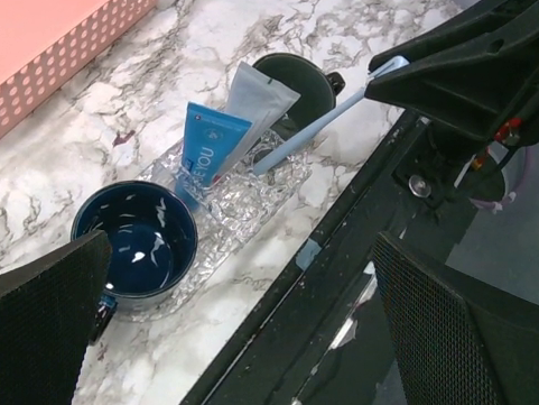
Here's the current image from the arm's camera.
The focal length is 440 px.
<question>After a horizontal mirror of the image, is the toothbrush located at 395,63 found to the right or left of the navy mug located at 148,224?</question>
<answer>left</answer>
<question>If the gripper's lateral error is its position minus the toothbrush located at 395,63's, with leftward positive in the camera view, is that error positive or negative?</question>
<answer>positive</answer>
<question>Nudging the navy mug located at 148,224 so it sits further from the image's vertical centre line means moving it which way, right or left?</question>
<answer>left</answer>
